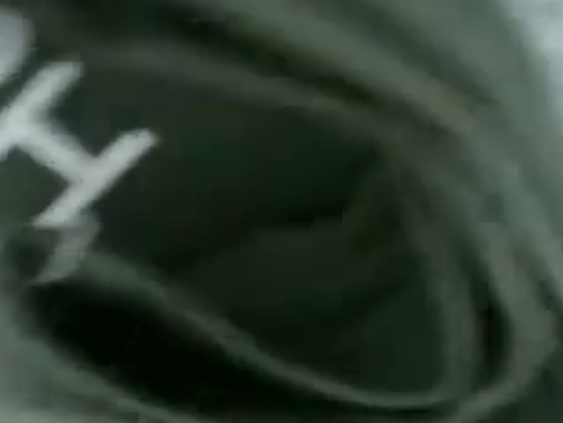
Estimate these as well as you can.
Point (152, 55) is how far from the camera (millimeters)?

approximately 117 mm

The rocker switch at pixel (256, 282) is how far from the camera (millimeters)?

I don't see any rocker switch in this image.

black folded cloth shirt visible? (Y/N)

Y

